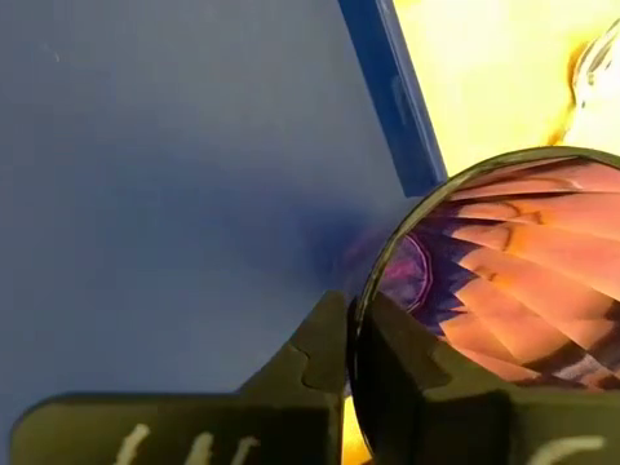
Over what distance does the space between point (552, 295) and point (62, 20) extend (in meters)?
0.238

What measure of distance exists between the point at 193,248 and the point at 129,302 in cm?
4.5

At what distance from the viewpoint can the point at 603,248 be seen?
0.125 metres

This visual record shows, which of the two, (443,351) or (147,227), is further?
(147,227)

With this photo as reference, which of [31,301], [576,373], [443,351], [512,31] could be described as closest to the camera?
[443,351]

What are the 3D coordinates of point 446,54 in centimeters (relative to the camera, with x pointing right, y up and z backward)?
(8.4, 11.0, -26.2)

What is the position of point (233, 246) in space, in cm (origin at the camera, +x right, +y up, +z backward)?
(-4.4, -0.8, -24.0)

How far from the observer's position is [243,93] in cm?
22.8

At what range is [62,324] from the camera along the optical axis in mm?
220

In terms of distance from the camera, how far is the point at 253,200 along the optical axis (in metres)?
0.239

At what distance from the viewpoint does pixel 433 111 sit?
0.266 m

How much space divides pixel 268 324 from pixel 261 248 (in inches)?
1.88

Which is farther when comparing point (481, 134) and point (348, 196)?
point (481, 134)

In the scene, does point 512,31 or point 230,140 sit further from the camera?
point 512,31

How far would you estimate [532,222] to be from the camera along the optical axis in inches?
5.27

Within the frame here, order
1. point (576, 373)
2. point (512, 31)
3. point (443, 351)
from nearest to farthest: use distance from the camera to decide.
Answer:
point (443, 351), point (576, 373), point (512, 31)

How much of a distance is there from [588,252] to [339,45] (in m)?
0.172

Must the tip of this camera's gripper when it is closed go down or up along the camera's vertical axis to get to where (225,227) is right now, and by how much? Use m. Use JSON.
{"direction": "up", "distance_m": 0.022}

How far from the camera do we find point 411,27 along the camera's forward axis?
0.828 feet

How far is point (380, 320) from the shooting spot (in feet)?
0.277

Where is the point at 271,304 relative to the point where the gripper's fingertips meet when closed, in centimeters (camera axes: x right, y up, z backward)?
(-3.2, -2.4, -14.4)

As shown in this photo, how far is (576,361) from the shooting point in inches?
5.06

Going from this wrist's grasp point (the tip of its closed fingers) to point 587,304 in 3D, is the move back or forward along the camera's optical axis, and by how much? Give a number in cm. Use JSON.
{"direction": "forward", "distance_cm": 2.1}

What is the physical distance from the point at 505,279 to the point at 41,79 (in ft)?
0.728

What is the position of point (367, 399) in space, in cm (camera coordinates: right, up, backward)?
(1.2, -3.4, -8.6)

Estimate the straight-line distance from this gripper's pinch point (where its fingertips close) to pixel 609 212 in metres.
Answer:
0.080

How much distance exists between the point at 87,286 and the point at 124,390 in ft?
0.216
